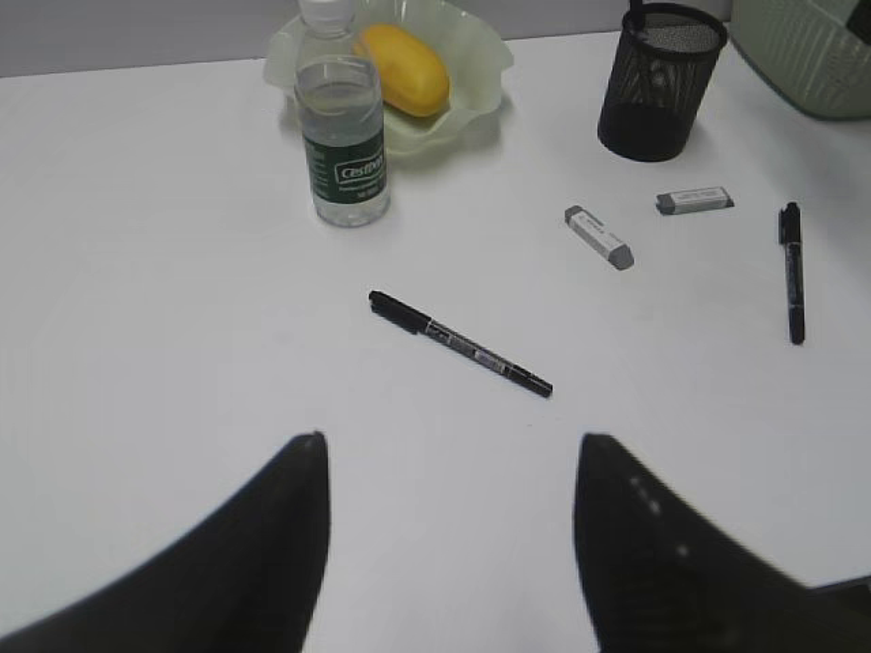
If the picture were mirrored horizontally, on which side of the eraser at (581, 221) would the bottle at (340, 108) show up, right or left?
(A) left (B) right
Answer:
B
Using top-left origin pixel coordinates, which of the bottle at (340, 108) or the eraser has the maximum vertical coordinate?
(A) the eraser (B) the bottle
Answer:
A
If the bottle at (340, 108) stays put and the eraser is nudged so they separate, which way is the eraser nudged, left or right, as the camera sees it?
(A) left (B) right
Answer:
B
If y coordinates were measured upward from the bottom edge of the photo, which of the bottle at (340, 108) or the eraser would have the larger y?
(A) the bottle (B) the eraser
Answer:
A
